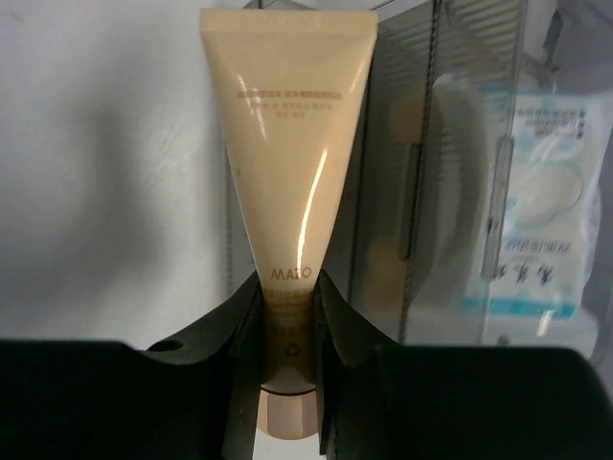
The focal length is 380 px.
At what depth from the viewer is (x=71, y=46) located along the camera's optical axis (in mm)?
204

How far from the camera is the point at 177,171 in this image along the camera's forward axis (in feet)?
0.813

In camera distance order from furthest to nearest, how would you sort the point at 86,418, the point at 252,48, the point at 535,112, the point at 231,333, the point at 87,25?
the point at 87,25 > the point at 535,112 > the point at 252,48 > the point at 231,333 > the point at 86,418

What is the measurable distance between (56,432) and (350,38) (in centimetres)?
11.4

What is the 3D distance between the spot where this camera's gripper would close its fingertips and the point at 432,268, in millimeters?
101

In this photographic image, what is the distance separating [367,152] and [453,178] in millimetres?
72

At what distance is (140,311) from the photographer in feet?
0.803

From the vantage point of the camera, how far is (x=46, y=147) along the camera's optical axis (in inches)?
8.02

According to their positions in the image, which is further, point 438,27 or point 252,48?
point 438,27

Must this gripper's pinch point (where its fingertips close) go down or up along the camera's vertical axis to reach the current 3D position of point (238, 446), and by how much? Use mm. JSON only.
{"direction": "down", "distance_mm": 32}

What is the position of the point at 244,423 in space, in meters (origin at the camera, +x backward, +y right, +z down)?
(-0.094, -0.016, 0.047)

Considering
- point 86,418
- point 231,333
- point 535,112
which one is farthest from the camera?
point 535,112

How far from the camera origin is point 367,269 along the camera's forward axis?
0.860ft

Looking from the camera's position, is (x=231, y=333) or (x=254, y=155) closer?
(x=231, y=333)

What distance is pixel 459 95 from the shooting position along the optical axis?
0.195 meters

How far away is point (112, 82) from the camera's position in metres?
0.218

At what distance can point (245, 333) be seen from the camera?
0.294ft

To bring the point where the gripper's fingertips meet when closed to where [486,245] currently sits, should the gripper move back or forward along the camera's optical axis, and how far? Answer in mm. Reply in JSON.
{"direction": "forward", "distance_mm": 42}

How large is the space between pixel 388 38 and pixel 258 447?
0.326m

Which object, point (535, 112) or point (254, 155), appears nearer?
point (254, 155)

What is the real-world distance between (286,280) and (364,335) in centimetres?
3.9

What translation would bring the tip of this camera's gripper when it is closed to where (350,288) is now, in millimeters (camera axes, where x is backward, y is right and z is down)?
(-128, 38, 23)

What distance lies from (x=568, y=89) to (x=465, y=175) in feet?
0.205

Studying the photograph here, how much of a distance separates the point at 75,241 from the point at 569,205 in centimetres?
27.0

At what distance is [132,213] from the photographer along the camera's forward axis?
234 millimetres

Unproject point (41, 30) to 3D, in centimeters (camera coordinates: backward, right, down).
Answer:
(-19.6, -14.0, -10.9)

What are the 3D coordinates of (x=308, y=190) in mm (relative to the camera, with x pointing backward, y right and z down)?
(-112, 1, -13)
